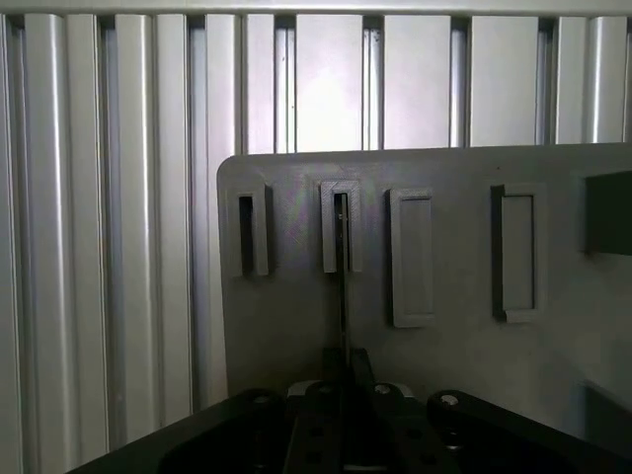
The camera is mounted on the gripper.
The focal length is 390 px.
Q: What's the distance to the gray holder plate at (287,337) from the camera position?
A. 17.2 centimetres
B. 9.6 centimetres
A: A.
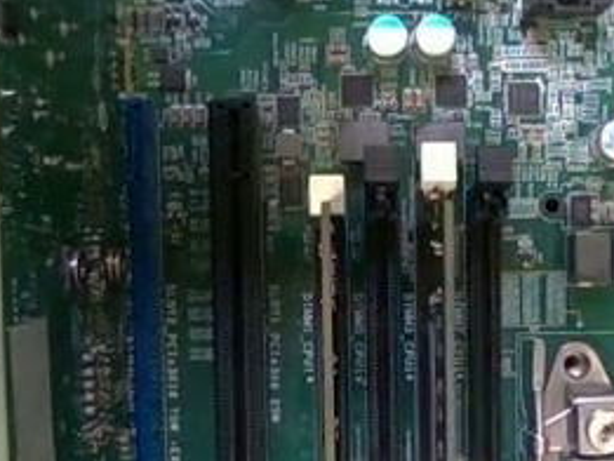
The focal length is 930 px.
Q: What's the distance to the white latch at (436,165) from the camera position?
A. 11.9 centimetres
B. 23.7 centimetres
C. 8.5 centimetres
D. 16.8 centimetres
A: D.
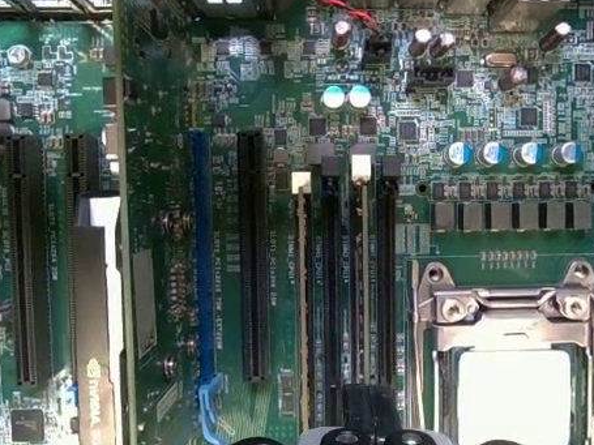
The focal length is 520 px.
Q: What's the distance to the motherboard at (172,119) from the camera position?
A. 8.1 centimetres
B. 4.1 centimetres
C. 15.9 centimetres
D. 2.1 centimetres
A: C.
